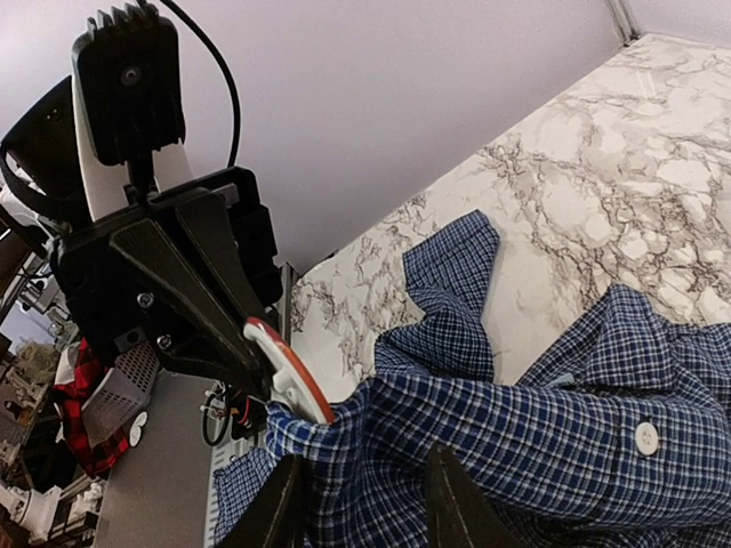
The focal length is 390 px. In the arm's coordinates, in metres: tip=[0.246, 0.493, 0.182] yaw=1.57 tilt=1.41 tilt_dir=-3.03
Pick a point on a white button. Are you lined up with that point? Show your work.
White button: at (645, 434)
Going straight down, the gripper lands at: (360, 471)
Offset right in the picture ≈ 0.076 m
Offset up in the picture ≈ 0.008 m
Picture right, in the arm's axes = (cos(yaw), sin(yaw)) = (cos(1.57), sin(1.57)) = (0.001, 1.000)
Picture up, in the arm's axes = (-sin(yaw), cos(yaw)) = (-1.000, 0.001)
Move = offset right × picture right + offset up × picture up = 0.076 × (0.001, 1.000) + 0.008 × (-1.000, 0.001) = (-0.008, 0.076) m
New position = tip + move = (0.246, 0.493) + (-0.008, 0.076) = (0.238, 0.569) m
Length of the move = √((-0.008)² + 0.076²) = 0.076 m
Lined up (within 0.02 m)? 0.076 ≥ 0.02, so no
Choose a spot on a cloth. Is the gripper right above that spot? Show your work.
Cloth: at (552, 456)
Going straight down, the gripper lands at: (360, 471)
Offset right in the picture ≈ 0.041 m
Offset up in the picture ≈ 0.007 m
Picture right, in the arm's axes = (cos(yaw), sin(yaw)) = (cos(1.57), sin(1.57)) = (0.001, 1.000)
Picture up, in the arm's axes = (-sin(yaw), cos(yaw)) = (-1.000, 0.001)
Move = offset right × picture right + offset up × picture up = 0.041 × (0.001, 1.000) + 0.007 × (-1.000, 0.001) = (-0.007, 0.041) m
New position = tip + move = (0.246, 0.493) + (-0.007, 0.041) = (0.239, 0.534) m
Length of the move = √((-0.007)² + 0.041²) = 0.042 m
Lined up (within 0.02 m)? 0.042 ≥ 0.02, so no
